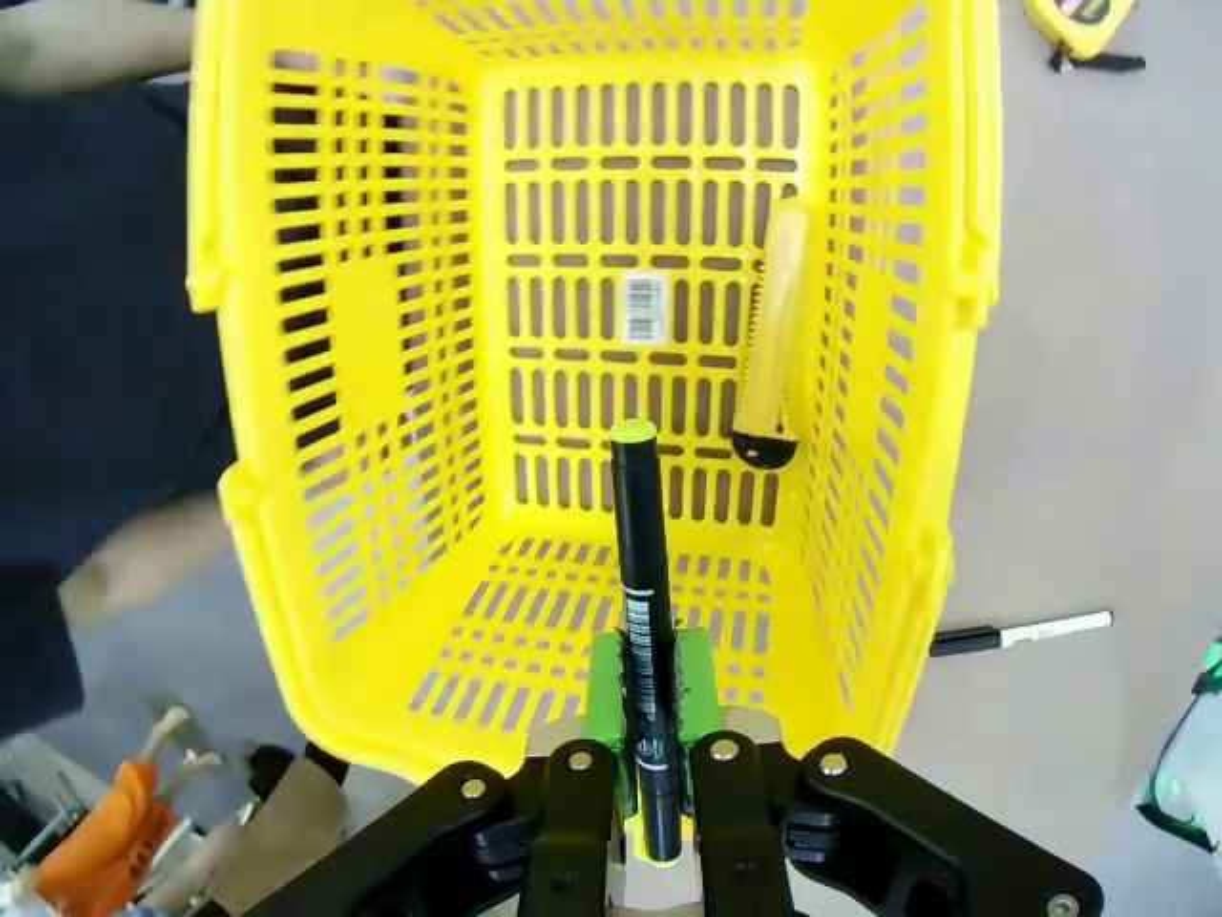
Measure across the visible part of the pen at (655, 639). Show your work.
Physical size ≈ 1.0 cm
Edges: (625, 641), (675, 638)
Apparent size = sqrt((675 - 625)^2 + (641 - 638)^2) = 50 px
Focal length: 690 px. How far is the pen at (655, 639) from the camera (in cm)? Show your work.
Depth = focal length * physical size / apparent size = 690 * 1.0 / 50 = 13.8 cm
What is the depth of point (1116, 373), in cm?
32.5
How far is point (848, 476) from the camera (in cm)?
28.2
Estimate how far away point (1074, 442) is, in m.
0.346
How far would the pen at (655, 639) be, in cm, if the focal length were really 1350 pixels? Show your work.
Depth = focal length * physical size / apparent size = 1350 * 1.0 / 50 = 27.0 cm
